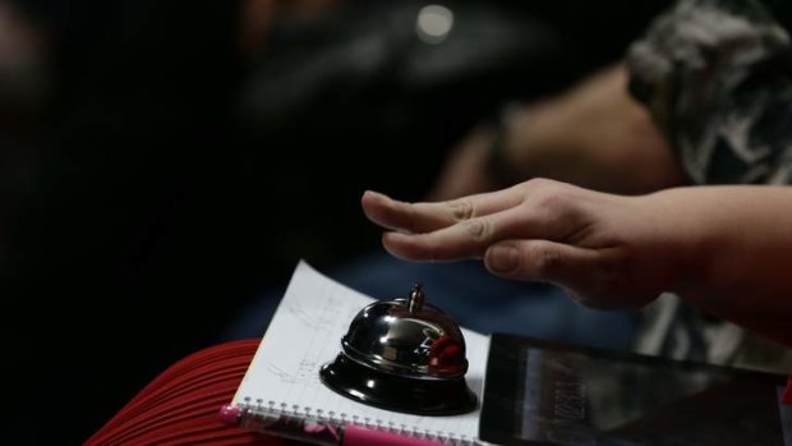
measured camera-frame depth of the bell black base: 1035 mm.
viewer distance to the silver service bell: 1043 mm.
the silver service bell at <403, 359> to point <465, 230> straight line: 84 mm.
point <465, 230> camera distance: 1077 mm.
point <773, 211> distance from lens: 1143 mm.
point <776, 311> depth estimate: 1159 mm.
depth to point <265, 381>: 1032 mm.
